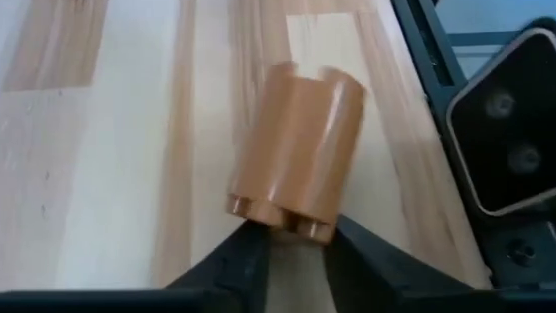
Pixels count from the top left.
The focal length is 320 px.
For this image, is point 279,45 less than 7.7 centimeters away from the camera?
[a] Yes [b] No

b

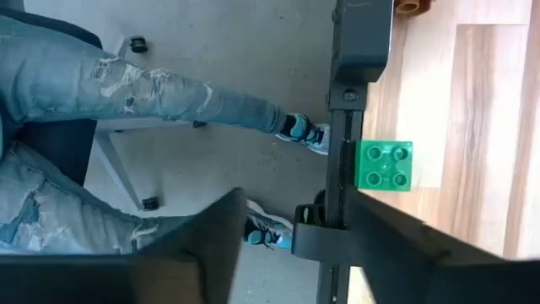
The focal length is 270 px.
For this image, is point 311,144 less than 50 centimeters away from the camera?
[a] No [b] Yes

a

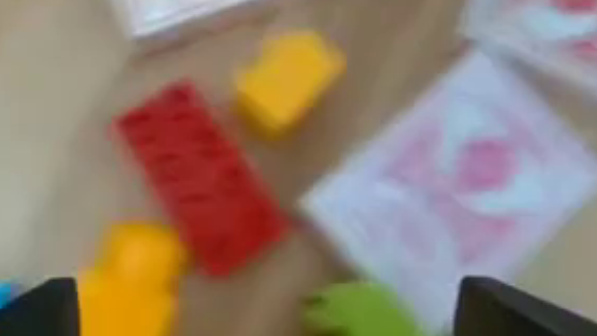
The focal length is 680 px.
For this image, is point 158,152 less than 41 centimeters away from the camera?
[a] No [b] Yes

b

